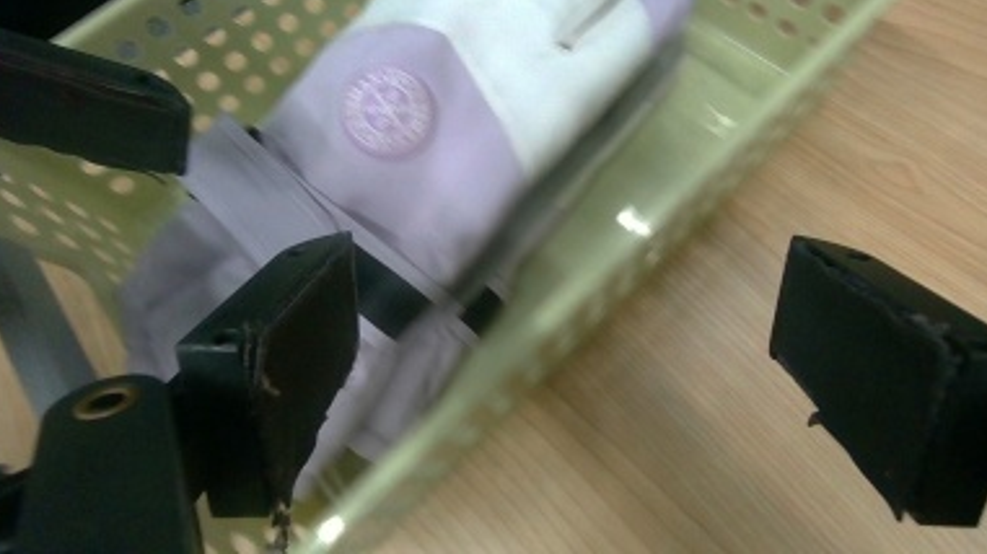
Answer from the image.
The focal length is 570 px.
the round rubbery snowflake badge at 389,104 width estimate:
2.9 centimetres
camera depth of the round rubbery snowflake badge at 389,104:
18.2 centimetres
